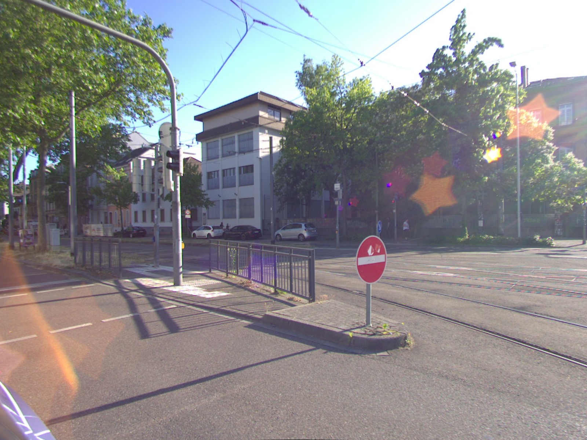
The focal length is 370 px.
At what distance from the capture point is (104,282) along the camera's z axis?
935 cm

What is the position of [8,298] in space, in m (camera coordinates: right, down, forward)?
(-5.94, 1.58, 7.78)

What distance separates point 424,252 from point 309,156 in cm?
1279

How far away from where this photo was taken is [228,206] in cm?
4502

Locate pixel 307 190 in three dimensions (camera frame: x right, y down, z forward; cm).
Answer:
(137, -270, 3450)

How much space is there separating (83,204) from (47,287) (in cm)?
6705

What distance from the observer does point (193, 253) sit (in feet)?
65.9

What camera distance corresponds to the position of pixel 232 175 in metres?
44.5

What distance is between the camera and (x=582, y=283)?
8.17 meters

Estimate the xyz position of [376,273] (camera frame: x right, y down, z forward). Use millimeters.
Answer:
(2394, 1500, 10547)

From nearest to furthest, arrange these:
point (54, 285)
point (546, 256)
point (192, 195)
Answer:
point (54, 285) < point (546, 256) < point (192, 195)

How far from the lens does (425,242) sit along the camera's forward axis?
2394 cm

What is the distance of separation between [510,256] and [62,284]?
15.3 meters

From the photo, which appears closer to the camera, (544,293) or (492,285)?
(544,293)

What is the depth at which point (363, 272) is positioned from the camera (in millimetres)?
10748

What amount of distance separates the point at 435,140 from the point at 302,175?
1658 centimetres

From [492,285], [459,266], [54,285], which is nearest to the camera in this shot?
[492,285]

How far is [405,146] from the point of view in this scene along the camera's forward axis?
24355mm

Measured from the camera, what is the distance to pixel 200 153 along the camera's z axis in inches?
1908

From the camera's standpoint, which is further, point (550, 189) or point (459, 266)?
point (550, 189)

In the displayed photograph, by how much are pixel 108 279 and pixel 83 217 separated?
3013 inches

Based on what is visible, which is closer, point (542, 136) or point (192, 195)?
point (542, 136)

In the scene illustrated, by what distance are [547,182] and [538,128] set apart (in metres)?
4.41
